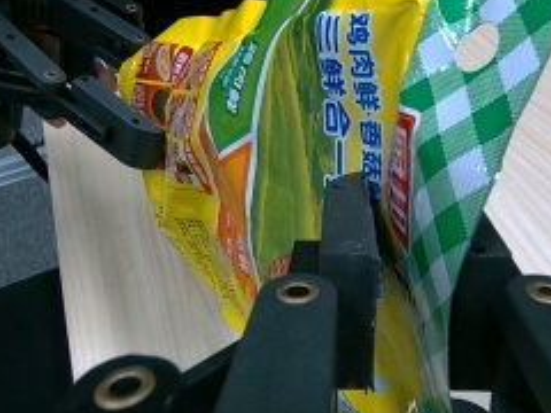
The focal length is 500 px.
How far would I have to move to get from point 44,322 to point 306,395 in a straight line, in inches? 15.3 inches
the depth at point 352,216, in inches? 3.3 inches
Say whether point 95,120 sits closer to the lens than point 242,81 does. No
Report the depth value at point 306,395. Use inches. 2.0 inches
checking depth order, point 549,118 or point 44,322 nearer the camera? Point 549,118
Compute the depth of point 205,200 in camera coordinates. Use inches. 7.8 inches
distance point 242,81 and point 549,118
Use inches. 11.2 inches
